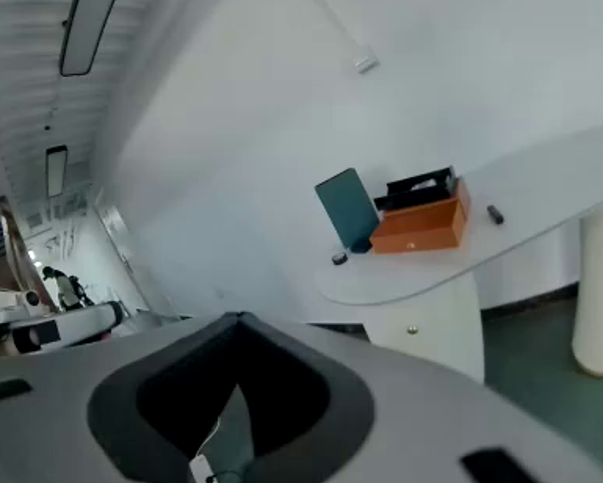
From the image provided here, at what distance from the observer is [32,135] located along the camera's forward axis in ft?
3.55

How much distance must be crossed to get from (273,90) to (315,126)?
0.27 metres

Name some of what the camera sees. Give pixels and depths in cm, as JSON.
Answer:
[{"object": "orange box", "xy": [420, 221], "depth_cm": 69.9}]

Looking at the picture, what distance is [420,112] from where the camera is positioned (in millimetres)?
802

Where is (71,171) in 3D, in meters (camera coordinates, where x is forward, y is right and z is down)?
(2.092, -3.019, -0.848)

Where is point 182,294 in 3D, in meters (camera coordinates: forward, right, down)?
(2.430, -1.298, 0.630)

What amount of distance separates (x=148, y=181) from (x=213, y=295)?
1224 mm

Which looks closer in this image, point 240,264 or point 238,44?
point 238,44

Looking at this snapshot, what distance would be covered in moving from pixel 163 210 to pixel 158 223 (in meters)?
0.22

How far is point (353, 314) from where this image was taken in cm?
143.9

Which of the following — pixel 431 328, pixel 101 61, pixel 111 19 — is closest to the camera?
pixel 431 328

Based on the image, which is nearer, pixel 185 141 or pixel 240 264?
pixel 185 141

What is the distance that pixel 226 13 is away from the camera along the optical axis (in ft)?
2.63

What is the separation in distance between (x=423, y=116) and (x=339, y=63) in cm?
38.7

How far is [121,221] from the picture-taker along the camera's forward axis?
8.005 ft

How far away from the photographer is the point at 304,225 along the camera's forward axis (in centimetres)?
127.7

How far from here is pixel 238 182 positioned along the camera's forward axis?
1318 mm

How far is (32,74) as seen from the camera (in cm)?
64.6
